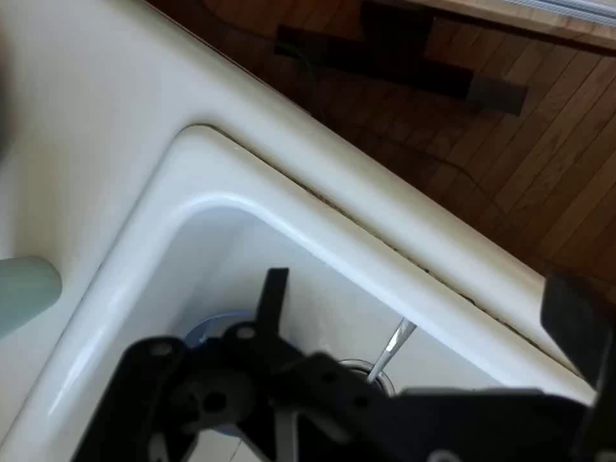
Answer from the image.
What's the length of the vector from pixel (566, 173) to pixel (8, 244) (inches)? Digits only.
47.3
Please report the distance between the lens and pixel (500, 210). [inches] Digits only.
48.5
What's farther from the viewpoint: pixel (63, 147) or pixel (239, 230)?
pixel (239, 230)
Could you tell me how far apart pixel (400, 158) and pixel (63, 147) really are (inches)? Digits only.
37.0
Tell me the distance from the viewpoint to pixel (532, 251). [inches] Digits only.
48.8
distance from camera to pixel (8, 244) (inches)? Digits only.
19.0
Tell me the distance between the camera and pixel (566, 173). [inches] Digits only.
46.6
Need depth of pixel (400, 158) from the camera. [inches] Digits only.
49.4
